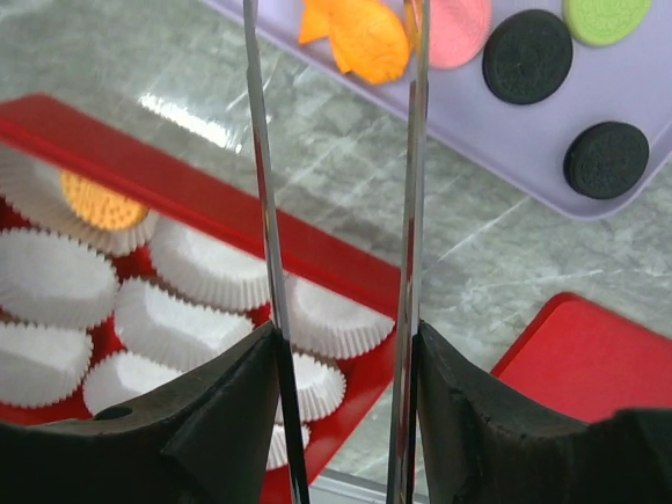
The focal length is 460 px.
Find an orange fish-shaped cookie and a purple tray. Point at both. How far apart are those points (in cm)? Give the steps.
Orange fish-shaped cookie: pixel (366, 34), depth ≈ 22.0 cm
Purple tray: pixel (651, 81), depth ≈ 25.6 cm
Difference across the image ≈ 16.3 cm
Depth difference = 25.6 − 22.0 = 3.6 cm
Total distance = √(difference across the image² + depth difference²) = √(16.3² + 3.6²) = 16.7 cm
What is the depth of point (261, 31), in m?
0.222
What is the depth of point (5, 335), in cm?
30.0
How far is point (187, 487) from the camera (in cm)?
7.0
